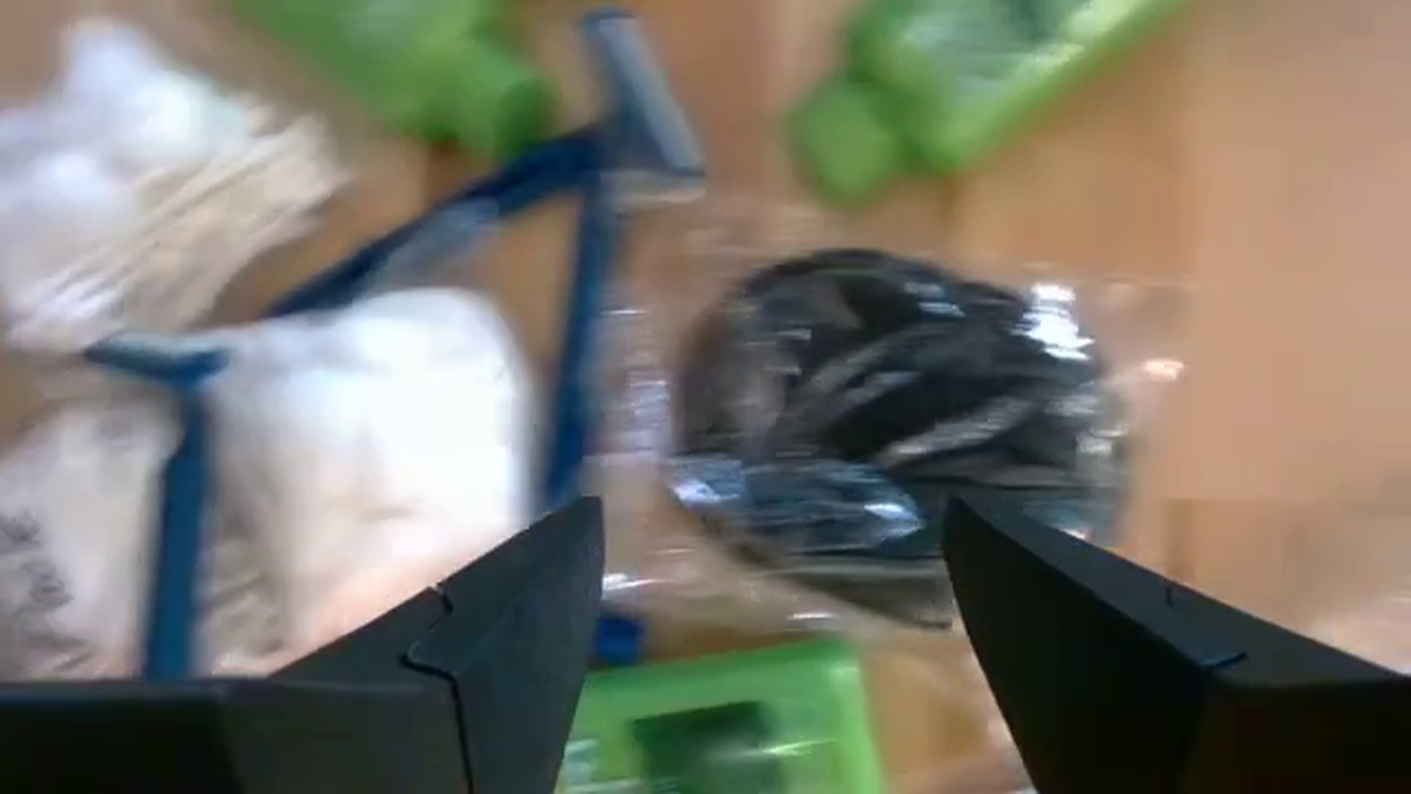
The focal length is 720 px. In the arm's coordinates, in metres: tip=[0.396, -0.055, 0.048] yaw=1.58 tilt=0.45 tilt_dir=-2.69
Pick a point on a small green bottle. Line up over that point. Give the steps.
Small green bottle: at (424, 54)
Spot straight below the gripper: (805, 497)
Error right in the picture ~ -0.072 m
Error up in the picture ~ 0.087 m
Picture right, in the arm's axes = (cos(yaw), sin(yaw)) = (cos(1.58), sin(1.58)) = (-0.009, 1.000)
Picture up, in the arm's axes = (-sin(yaw), cos(yaw)) = (-1.000, -0.009)
Move = error right * picture right + error up * picture up = -0.072 * (-0.009, 1.000) + 0.087 * (-1.000, -0.009) = (-0.086, -0.073) m
Goal = tip + move = (0.396, -0.055) + (-0.086, -0.073) = (0.310, -0.128) m
Length of the move = sqrt((-0.086)**2 + (-0.073)**2) = 0.113 m
Lined up already (within 0.02 m)? 0.113 >= 0.02, so no
